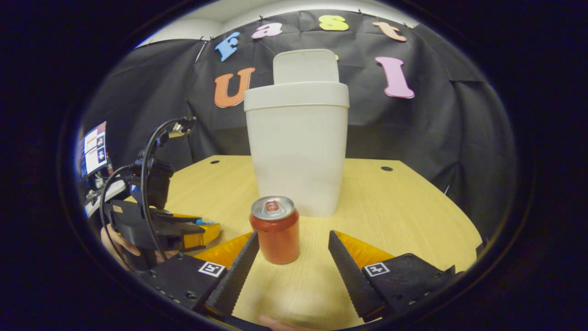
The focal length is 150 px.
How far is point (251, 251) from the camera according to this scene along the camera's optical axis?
0.362 feet

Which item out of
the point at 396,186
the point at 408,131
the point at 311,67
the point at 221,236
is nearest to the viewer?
the point at 221,236

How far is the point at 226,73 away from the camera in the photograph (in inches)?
27.02

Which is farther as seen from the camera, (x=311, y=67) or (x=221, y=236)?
(x=311, y=67)

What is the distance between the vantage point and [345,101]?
0.679ft

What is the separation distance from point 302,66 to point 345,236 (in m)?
0.472

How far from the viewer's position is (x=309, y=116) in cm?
22.2

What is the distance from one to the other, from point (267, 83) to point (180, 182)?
0.726 metres

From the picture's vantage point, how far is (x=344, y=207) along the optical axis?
1.102 ft

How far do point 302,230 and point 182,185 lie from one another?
20.42 inches

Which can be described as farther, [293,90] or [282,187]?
[282,187]

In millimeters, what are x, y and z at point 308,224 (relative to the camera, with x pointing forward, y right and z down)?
(288, 26, 127)

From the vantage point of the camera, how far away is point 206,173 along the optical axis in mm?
584

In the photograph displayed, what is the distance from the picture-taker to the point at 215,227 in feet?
0.735

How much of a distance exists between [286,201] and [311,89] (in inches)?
7.68

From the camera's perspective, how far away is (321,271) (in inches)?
6.69

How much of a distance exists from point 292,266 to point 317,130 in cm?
25.3

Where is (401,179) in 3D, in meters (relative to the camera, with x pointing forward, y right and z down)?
(0.442, 0.395, 0.039)

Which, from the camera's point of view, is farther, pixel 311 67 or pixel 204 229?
pixel 311 67

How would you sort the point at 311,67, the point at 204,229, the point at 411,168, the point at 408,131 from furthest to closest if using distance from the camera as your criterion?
the point at 411,168 > the point at 408,131 > the point at 311,67 > the point at 204,229

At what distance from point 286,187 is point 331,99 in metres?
0.206

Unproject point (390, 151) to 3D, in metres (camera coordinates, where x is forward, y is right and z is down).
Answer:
(0.640, 0.488, -0.116)

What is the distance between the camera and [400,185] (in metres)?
0.404
